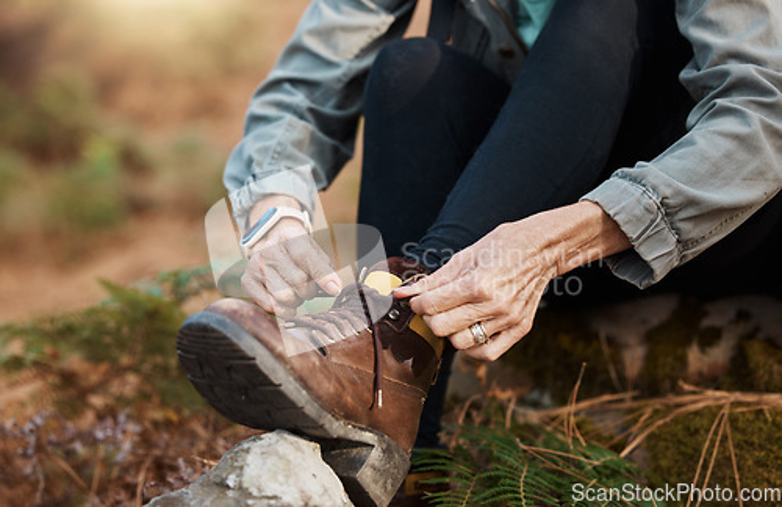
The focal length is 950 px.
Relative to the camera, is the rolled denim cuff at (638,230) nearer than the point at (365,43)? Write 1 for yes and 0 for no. 1
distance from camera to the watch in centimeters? Around 87.0cm
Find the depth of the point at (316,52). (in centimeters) Around 103.2cm
